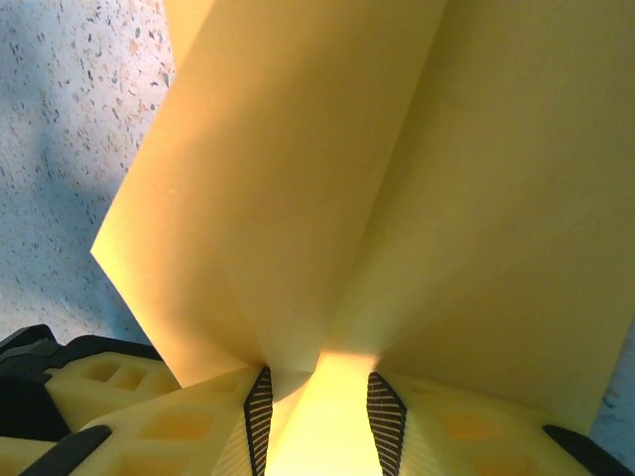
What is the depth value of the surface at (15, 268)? 9.2 in
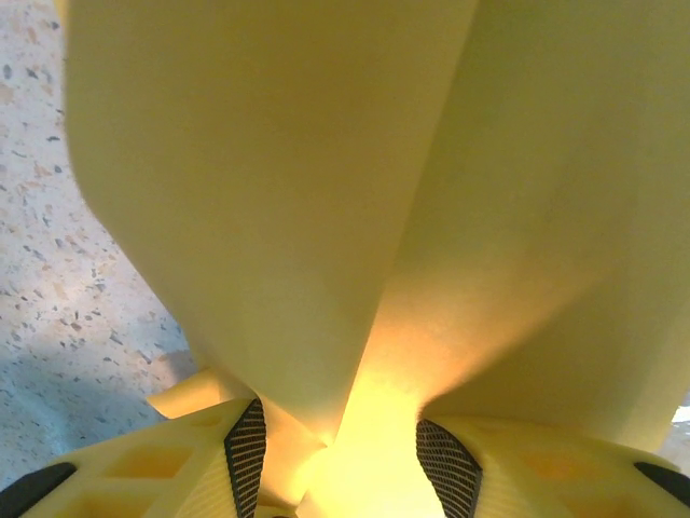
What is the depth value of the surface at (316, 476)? 4.0 in
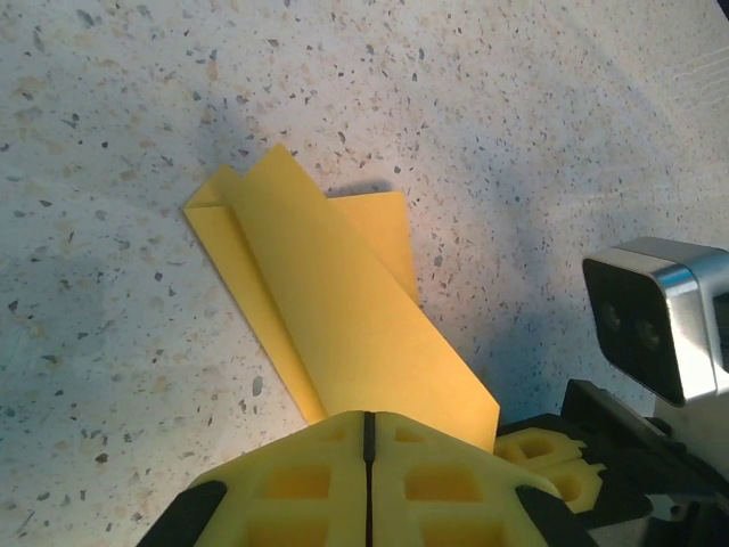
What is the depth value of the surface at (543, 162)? 8.9 in
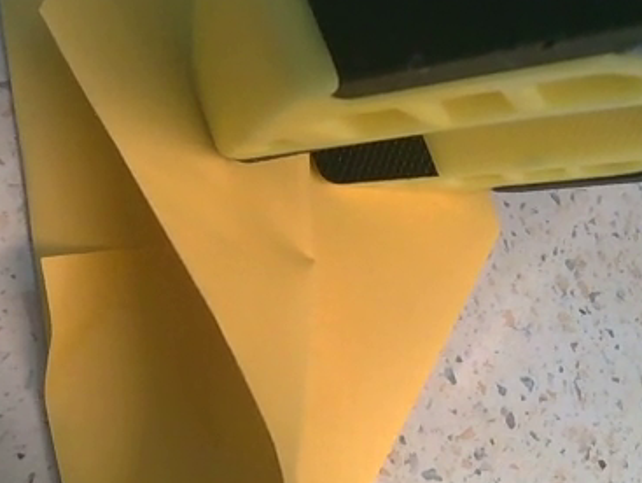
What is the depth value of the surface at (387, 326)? 5.0 in
